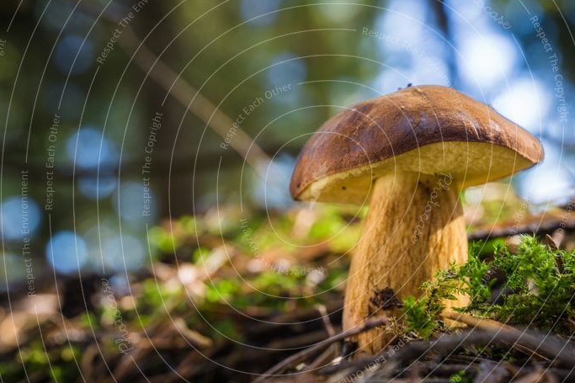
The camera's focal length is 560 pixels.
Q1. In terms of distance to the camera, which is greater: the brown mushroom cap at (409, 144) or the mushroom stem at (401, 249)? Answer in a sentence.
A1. Given the brown mushroom cap at (409, 144) and the mushroom stem at (401, 249), the farther one from the lens is the mushroom stem.

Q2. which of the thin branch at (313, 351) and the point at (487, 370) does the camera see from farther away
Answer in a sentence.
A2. Comparing the point at (487, 370) and the thin branch at (313, 351), the more distant object is the thin branch at (313, 351).

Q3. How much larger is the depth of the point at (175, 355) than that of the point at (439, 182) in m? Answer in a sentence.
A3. The depth offset of the point at (175, 355) relative to the point at (439, 182) is 0.053 meters.

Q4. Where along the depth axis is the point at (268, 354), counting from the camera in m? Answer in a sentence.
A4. Along the camera's viewing axis, the point at (268, 354) is 0.264 meters out.

